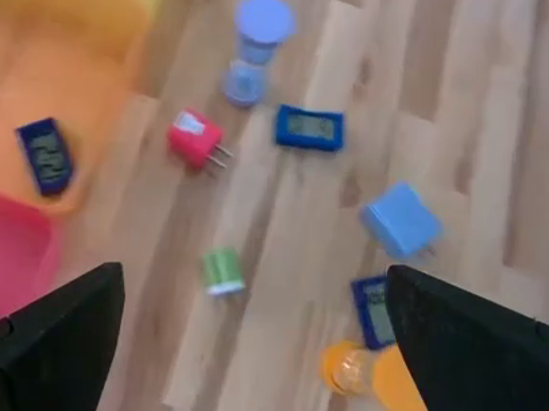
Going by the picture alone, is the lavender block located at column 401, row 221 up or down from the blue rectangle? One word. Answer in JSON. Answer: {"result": "down"}
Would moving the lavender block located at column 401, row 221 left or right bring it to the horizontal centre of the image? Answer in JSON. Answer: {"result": "left"}
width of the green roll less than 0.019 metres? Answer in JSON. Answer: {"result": false}
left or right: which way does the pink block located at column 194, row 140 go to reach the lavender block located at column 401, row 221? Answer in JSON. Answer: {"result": "right"}
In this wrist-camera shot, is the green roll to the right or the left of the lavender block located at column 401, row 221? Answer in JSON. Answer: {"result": "left"}
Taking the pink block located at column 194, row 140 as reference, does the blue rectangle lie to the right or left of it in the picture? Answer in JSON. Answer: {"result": "right"}
